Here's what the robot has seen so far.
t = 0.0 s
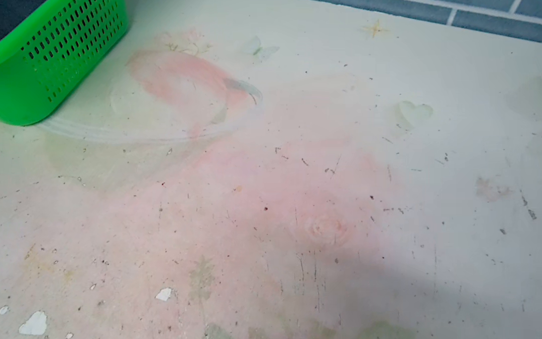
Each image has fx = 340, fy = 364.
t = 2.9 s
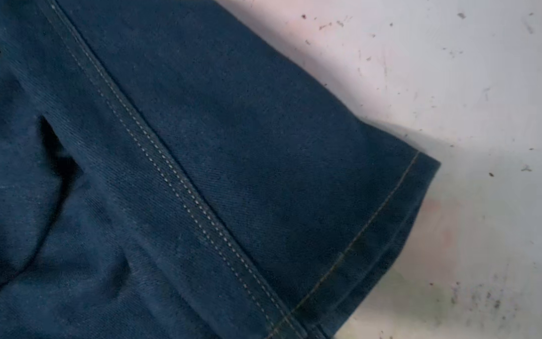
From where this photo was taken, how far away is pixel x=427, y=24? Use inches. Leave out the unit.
9.4
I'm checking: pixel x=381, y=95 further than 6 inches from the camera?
yes
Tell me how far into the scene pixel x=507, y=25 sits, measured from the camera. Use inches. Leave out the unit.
9.2
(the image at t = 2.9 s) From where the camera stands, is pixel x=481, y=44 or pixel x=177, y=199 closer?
pixel x=177, y=199
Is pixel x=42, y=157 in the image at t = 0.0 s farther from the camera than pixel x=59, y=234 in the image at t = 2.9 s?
yes
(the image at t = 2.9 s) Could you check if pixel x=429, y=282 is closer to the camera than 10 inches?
yes
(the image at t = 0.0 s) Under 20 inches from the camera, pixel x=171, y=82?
yes
